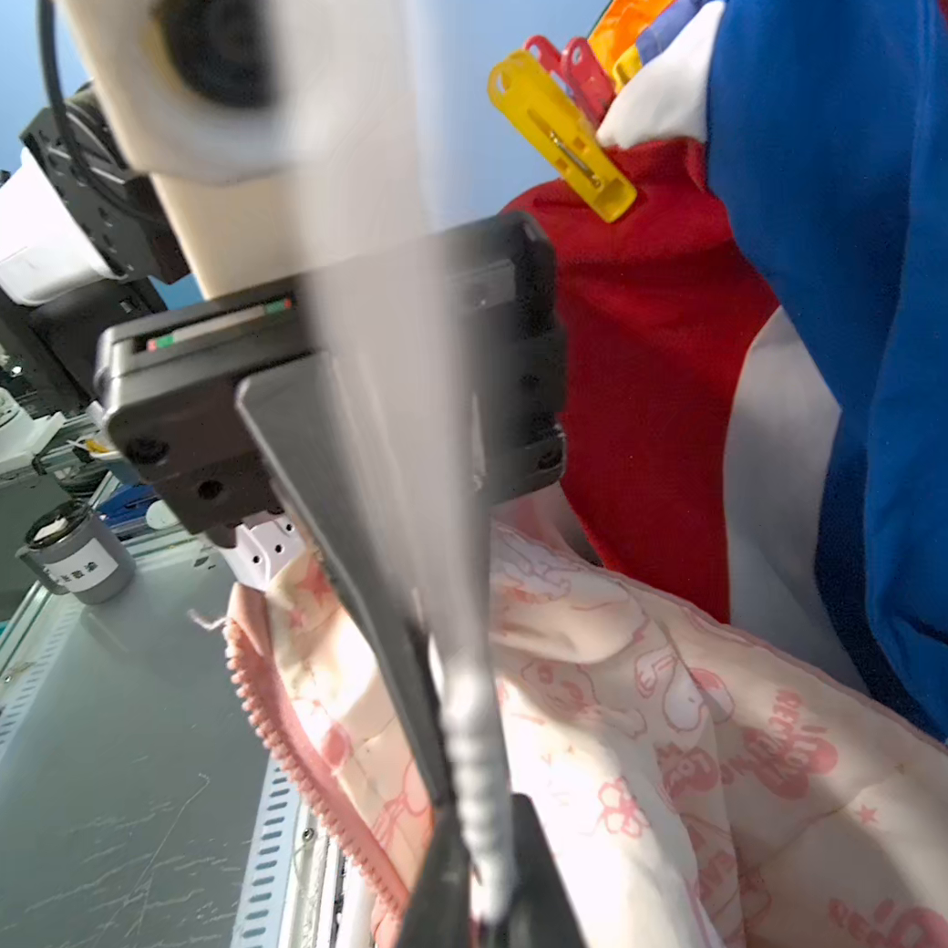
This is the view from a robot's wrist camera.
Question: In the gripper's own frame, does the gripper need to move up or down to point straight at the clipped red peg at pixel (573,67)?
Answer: up

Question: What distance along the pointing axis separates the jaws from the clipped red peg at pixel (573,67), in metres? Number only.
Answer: 0.181

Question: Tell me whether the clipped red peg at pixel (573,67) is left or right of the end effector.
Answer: right

